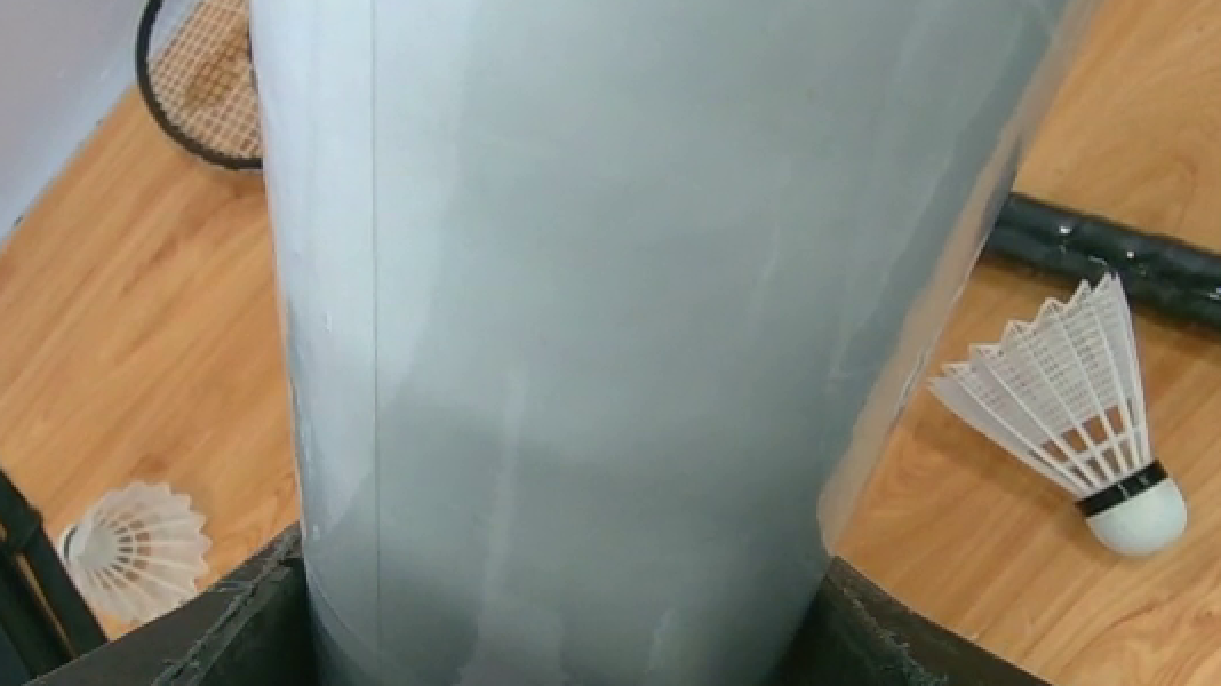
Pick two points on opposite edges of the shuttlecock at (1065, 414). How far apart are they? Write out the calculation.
Physical size: about 7.6 cm
Edges: (1019, 321), (1135, 554)
Size in the image = sqrt((1135 - 1019)^2 + (554 - 321)^2) = 260 px
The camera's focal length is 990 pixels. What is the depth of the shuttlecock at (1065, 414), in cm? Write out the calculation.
Depth = focal length * physical size / size in the image = 990 * 7.6 / 260 = 28.9 cm
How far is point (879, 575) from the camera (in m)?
0.333
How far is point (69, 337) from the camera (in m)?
0.570
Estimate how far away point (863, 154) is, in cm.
6.6
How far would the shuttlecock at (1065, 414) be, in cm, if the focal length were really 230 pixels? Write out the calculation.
Depth = focal length * physical size / size in the image = 230 * 7.6 / 260 = 6.7 cm
